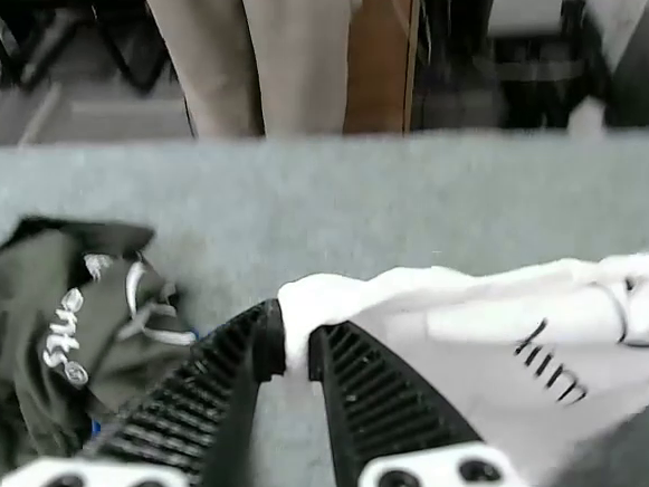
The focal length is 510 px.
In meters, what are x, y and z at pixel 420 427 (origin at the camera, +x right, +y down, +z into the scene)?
(0.016, 0.031, 0.088)

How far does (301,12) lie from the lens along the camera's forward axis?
666mm

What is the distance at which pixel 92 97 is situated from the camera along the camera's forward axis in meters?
1.75

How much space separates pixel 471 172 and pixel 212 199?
254mm

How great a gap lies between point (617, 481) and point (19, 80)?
2123 mm

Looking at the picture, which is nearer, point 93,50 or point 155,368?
point 155,368

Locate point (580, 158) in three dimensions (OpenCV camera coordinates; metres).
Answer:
(0.231, -0.077, 0.467)

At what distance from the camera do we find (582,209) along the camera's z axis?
43.5cm

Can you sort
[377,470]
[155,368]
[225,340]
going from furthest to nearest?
1. [155,368]
2. [225,340]
3. [377,470]

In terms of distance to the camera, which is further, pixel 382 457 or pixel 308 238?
pixel 308 238

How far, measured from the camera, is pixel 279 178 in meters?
0.51

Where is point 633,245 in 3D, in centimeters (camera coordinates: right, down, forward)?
(24.2, 0.1, 40.7)

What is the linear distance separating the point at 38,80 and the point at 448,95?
1.49 m

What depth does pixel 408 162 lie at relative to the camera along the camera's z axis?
1.635 ft

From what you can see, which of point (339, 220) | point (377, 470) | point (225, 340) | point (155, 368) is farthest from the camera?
point (339, 220)

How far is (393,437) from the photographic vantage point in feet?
0.28

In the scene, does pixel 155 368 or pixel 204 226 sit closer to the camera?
pixel 155 368

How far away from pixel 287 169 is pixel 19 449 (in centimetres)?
32.9

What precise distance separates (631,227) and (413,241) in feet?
0.56

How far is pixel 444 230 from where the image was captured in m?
0.44

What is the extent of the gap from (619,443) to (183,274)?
1.155ft

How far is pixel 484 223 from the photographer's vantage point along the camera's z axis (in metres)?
0.44

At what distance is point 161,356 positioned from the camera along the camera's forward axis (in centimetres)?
35.4
